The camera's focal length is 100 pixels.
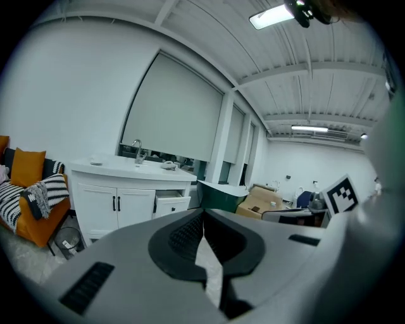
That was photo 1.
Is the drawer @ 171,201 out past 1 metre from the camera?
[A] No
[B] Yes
[A] No

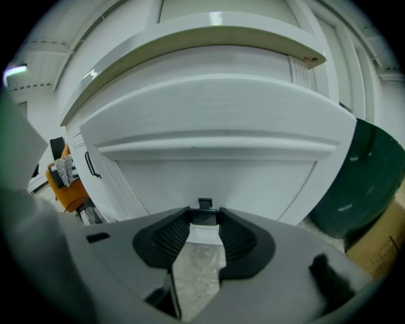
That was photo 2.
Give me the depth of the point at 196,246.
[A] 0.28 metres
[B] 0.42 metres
[B] 0.42 metres

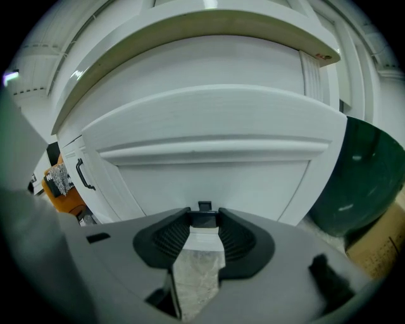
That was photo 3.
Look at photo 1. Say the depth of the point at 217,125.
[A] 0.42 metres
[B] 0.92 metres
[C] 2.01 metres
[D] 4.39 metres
[C] 2.01 metres

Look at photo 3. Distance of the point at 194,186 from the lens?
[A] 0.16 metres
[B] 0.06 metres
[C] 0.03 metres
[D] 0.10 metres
[D] 0.10 metres

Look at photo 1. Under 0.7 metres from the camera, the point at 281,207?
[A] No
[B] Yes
[A] No

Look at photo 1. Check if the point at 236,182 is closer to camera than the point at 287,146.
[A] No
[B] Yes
[B] Yes

